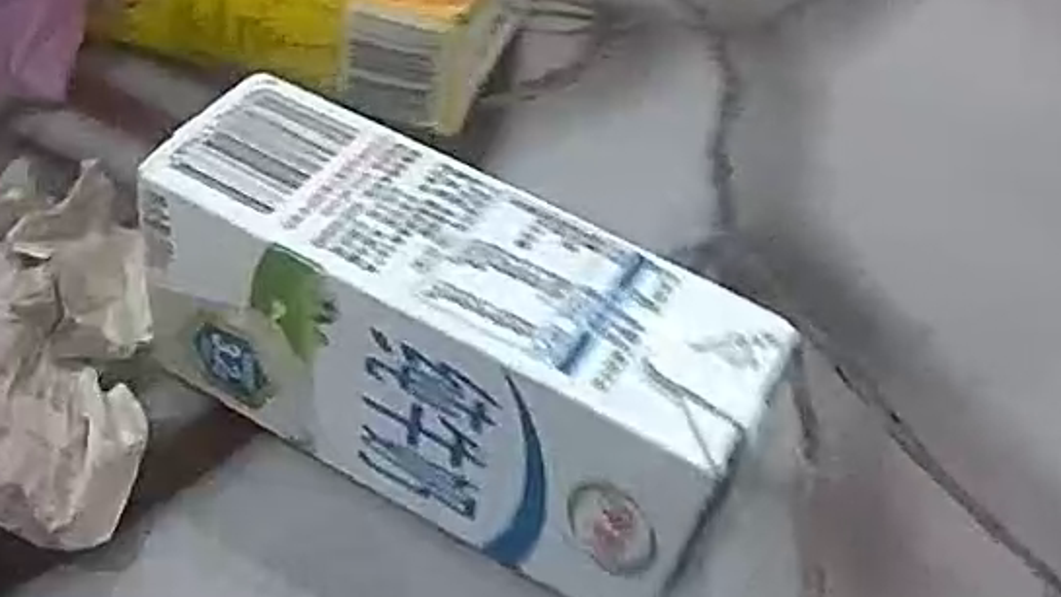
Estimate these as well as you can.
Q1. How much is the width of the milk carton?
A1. 6.3 centimeters.

